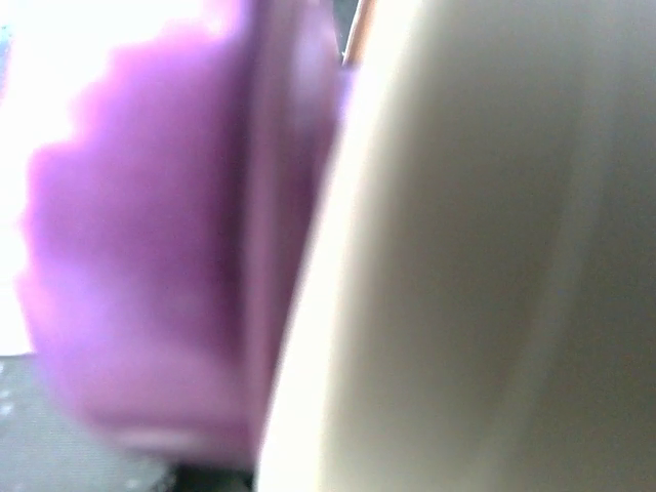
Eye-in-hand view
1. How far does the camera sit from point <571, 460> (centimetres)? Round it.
3 cm
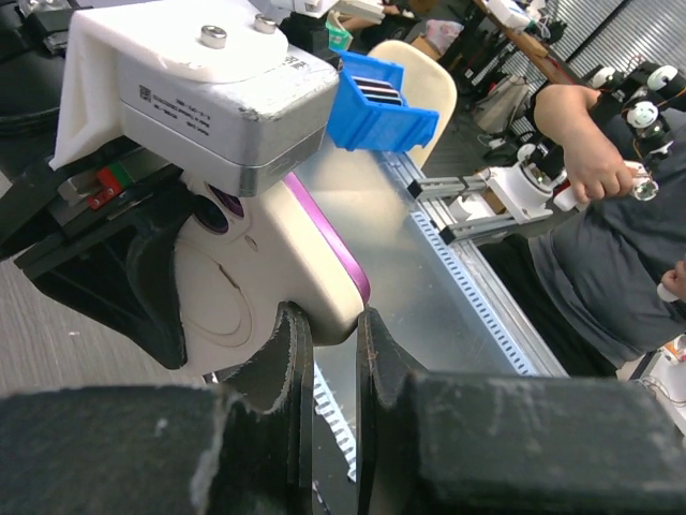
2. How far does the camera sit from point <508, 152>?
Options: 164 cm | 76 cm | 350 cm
350 cm
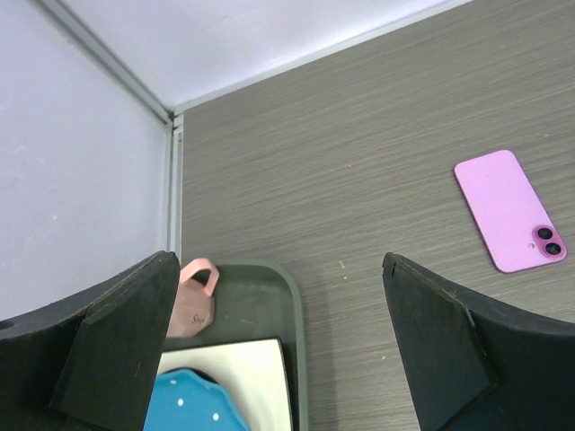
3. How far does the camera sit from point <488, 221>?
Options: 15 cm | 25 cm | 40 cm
40 cm
